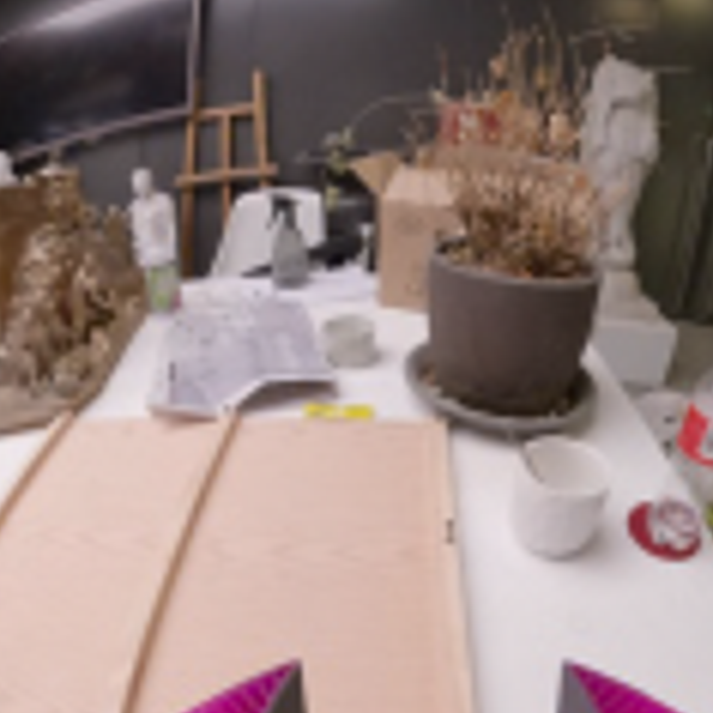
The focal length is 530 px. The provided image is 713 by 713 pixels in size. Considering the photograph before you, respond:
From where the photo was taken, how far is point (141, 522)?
519 mm

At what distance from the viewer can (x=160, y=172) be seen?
2.492 metres

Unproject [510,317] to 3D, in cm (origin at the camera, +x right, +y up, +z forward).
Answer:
(17.2, 4.9, 58.5)

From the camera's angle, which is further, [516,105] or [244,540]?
[516,105]

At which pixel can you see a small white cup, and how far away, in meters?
[564,498], 0.417 meters

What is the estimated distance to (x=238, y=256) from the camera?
1.993 meters

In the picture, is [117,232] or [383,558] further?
[117,232]

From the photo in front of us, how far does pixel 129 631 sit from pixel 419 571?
0.271m

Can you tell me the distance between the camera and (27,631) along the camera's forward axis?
384 mm

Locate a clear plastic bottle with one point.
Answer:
(160, 226)

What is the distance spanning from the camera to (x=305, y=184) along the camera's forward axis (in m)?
2.563

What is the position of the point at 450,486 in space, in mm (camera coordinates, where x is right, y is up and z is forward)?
(96, -134, 530)

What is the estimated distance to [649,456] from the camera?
1.977 ft

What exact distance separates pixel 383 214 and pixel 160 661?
803 mm

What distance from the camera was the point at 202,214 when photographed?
2617 millimetres

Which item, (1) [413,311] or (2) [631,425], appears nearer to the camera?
(2) [631,425]

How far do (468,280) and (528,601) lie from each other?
0.353 meters

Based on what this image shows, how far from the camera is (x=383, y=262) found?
994mm

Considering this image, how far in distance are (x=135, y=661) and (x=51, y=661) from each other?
0.332 feet
